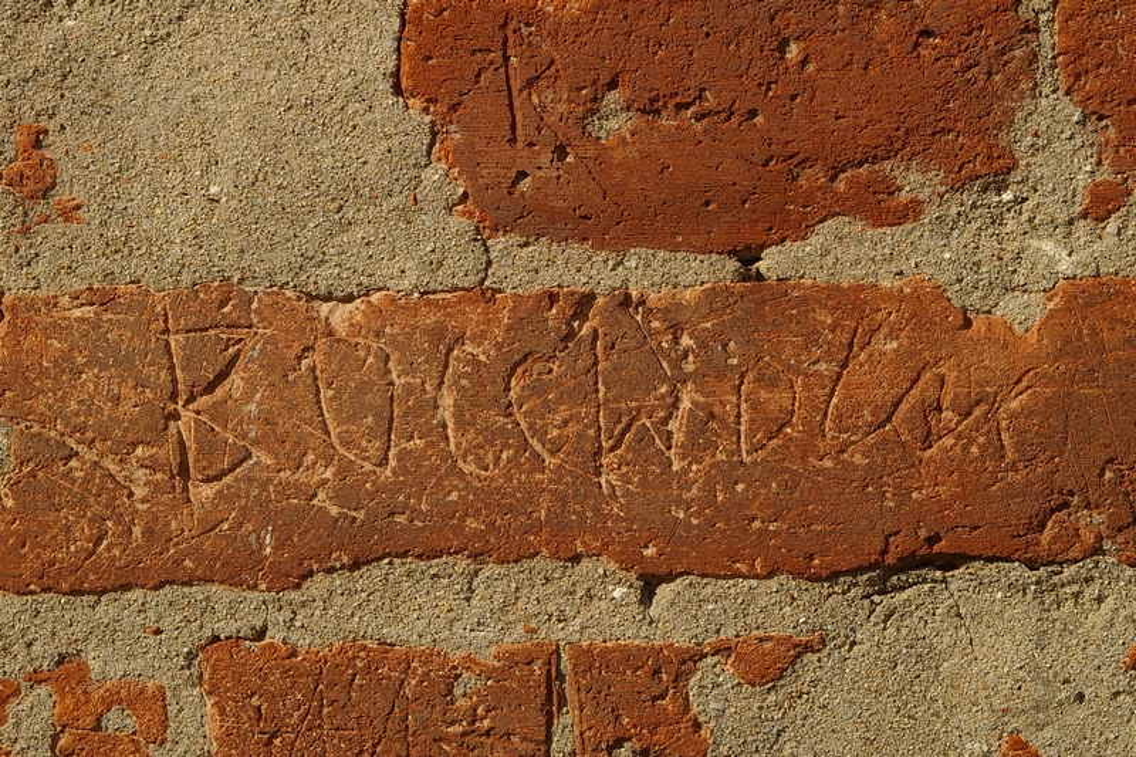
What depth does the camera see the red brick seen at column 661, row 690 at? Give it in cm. 36.1cm
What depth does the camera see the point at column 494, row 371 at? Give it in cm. 36.0cm
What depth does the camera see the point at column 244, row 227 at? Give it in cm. 36.5cm
